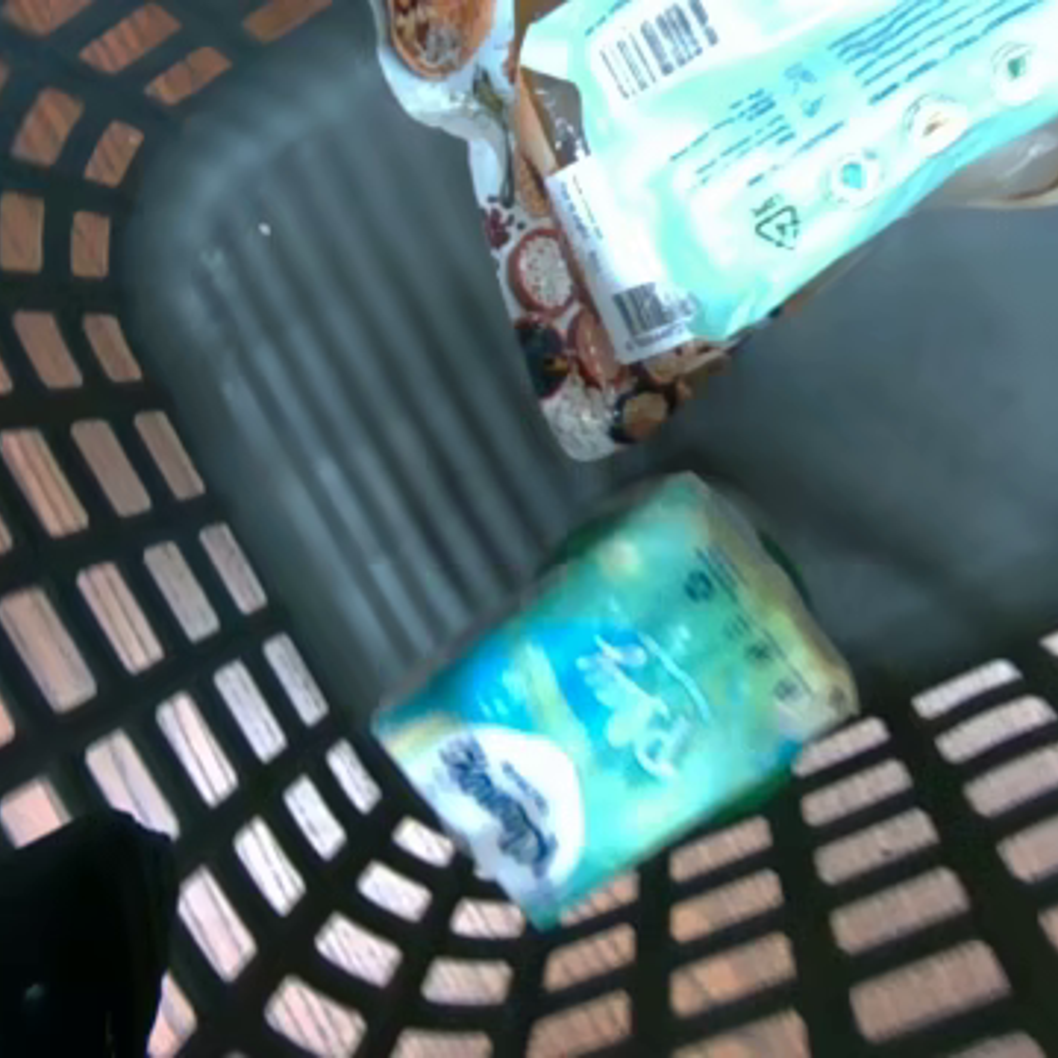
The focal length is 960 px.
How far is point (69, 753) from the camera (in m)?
0.20
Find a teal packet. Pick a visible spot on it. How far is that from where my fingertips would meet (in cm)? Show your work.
Where the fingertips would meet: pixel (608, 870), depth ≈ 9.5 cm
Teal packet: pixel (630, 706), depth ≈ 16.3 cm
Ahead = object depth - fingertip depth = 16.3 - 9.5 = 6.8 cm
Right of the fingertips ≈ 0.3 cm
Down from the fingertips ≈ -0.4 cm
Distance = sqrt(ahead^2 + right^2 + down^2) = sqrt(6.8^2 + 0.3^2 + (-0.4)^2) = 6.8 cm
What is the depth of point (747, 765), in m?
0.16
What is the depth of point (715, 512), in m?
0.17
